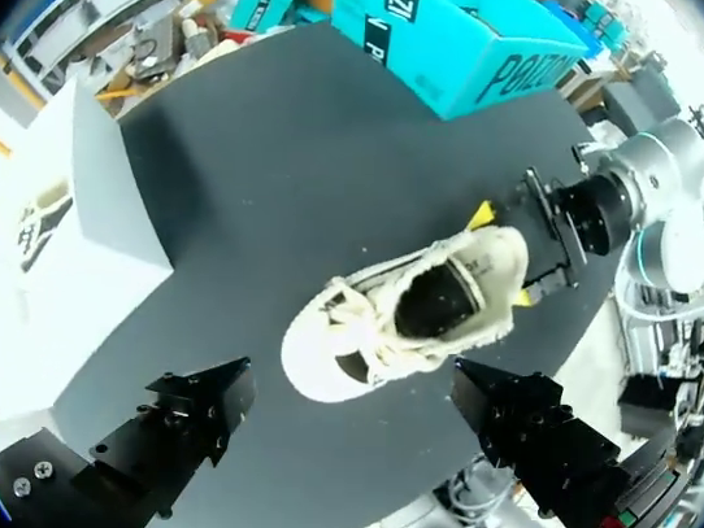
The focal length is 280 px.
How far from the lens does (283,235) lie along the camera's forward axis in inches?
10.63

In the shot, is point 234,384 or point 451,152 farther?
point 451,152

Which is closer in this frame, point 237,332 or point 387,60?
point 237,332

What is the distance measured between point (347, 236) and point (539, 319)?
0.884 ft

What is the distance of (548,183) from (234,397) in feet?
1.54

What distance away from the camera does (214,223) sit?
0.26 m

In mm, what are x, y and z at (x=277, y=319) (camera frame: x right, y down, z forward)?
(-72, 54, 254)

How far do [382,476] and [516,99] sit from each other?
0.61 m

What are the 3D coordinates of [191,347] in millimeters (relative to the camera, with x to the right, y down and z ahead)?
(-163, 84, 236)

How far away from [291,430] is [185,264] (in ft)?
0.67

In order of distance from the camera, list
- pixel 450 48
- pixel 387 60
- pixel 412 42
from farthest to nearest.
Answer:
1. pixel 387 60
2. pixel 412 42
3. pixel 450 48

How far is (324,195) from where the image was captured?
28.3cm

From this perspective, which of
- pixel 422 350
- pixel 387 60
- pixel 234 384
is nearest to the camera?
pixel 234 384

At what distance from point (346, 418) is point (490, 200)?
30.5 centimetres

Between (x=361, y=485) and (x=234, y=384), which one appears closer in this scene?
(x=234, y=384)

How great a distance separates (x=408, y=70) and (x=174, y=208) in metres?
0.34

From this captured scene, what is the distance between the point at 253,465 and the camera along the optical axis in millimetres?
221

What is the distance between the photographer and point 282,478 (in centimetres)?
22.3

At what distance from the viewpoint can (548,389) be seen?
0.211ft

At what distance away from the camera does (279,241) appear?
26.8 cm

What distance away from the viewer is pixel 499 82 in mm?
270

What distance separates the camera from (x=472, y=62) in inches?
8.40

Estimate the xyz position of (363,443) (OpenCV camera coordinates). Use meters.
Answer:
(0.012, 0.186, 0.242)
